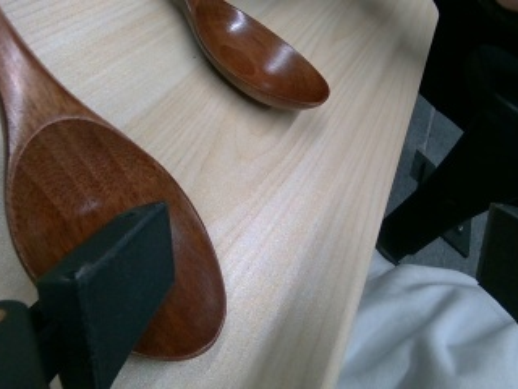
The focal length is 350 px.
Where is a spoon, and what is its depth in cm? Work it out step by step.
Position in the image: (83, 174)
Endpoints: (14, 242), (120, 133)
Apparent size = √((120 − 14)² + (242 − 133)²) = 152 px
Physical size ≈ 3.2 cm
Depth = focal length × physical size / apparent size = 350 × 3.2 / 152 = 7.4 cm
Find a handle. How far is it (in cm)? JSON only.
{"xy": [36, 99], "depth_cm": 7.2}
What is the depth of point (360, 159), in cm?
17.6
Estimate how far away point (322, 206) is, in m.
0.148
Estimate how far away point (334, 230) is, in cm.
14.5
